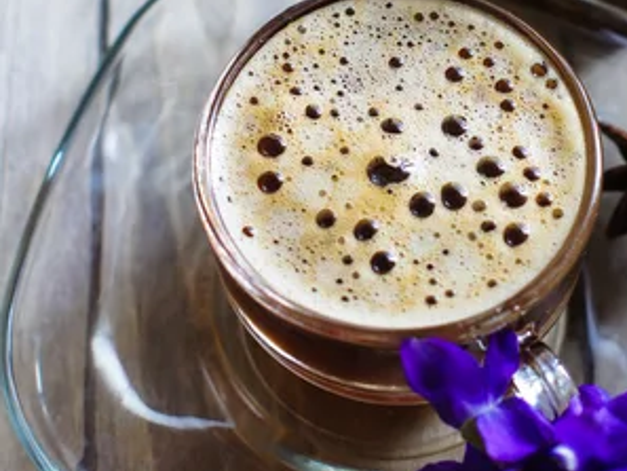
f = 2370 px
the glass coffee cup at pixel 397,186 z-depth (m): 0.387
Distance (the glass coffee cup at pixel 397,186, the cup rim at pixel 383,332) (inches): 1.0
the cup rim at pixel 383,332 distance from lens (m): 0.373
